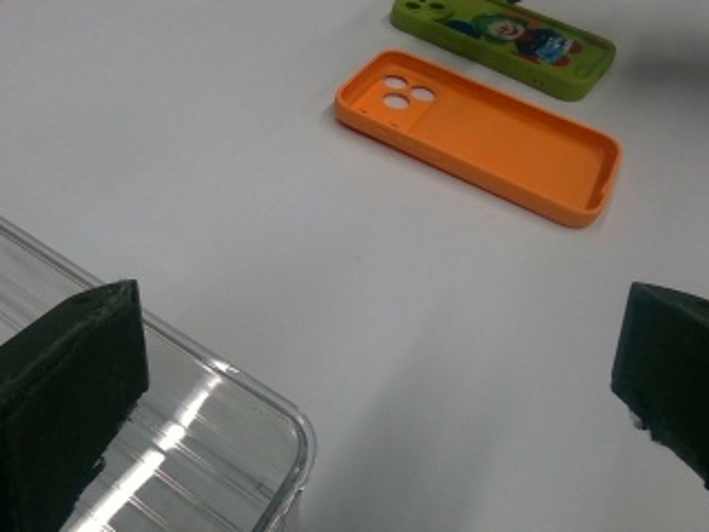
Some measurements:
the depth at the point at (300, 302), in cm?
The depth is 19.9 centimeters.
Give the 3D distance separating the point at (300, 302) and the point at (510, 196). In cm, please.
roughly 12.5 centimeters
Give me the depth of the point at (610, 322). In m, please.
Roughly 0.211 meters.
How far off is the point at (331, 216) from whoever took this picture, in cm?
It's 23.1 centimeters away.
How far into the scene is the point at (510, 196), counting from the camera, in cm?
About 24.9 centimeters.
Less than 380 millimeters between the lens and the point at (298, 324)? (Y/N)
Y
